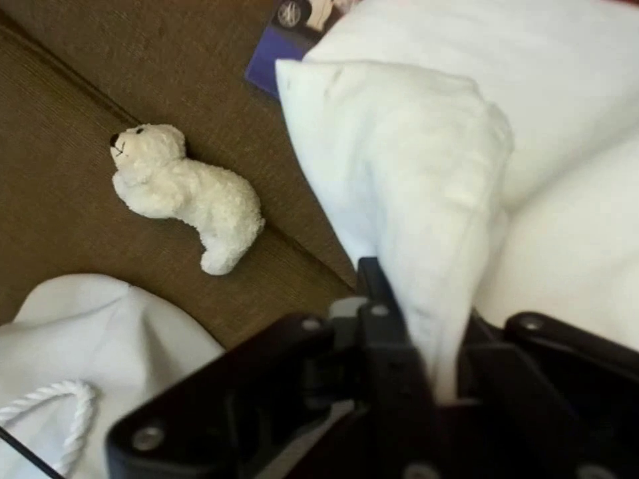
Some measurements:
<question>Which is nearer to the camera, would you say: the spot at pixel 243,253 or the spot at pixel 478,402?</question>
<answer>the spot at pixel 478,402</answer>
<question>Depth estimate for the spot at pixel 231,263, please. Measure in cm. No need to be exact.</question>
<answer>roughly 53 centimetres</answer>
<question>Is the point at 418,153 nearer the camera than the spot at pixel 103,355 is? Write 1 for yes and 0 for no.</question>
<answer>1</answer>
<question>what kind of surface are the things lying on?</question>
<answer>a brown fabric surface with a seam</answer>
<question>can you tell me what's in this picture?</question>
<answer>a black gripper is holding up some white cloth, with a small white stuffed animal, a white bag-like item with a rope cord and a blue item nearby.</answer>
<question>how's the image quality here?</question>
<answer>it's a bit soft and grainy, with the white cloth looking quite bright.</answer>
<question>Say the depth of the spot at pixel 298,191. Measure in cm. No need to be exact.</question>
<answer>roughly 51 centimetres</answer>
